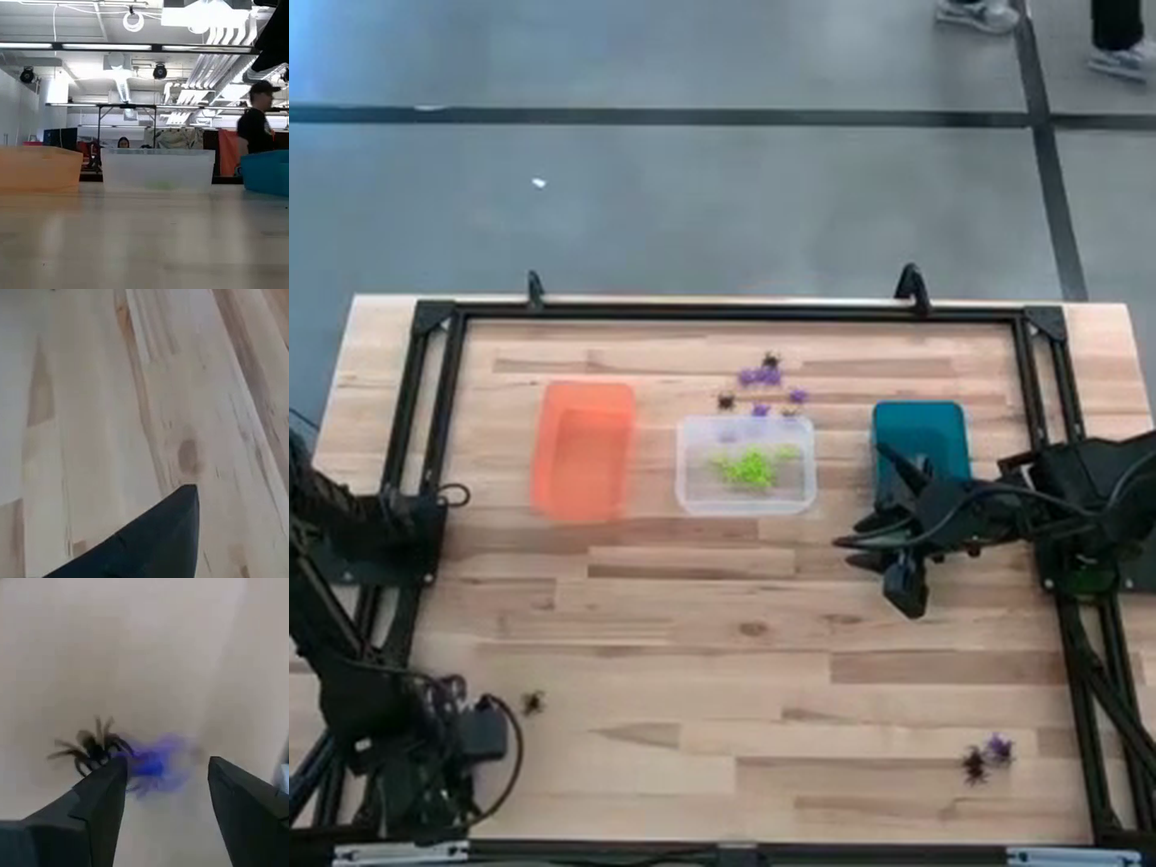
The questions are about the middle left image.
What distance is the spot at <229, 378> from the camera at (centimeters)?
33.3 cm

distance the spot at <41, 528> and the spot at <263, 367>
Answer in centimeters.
23.2 cm

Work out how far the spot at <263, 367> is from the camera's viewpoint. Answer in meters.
0.323 m

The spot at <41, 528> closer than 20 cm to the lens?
No

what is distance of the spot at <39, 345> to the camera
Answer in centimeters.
45.3 cm

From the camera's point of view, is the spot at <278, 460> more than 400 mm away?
No

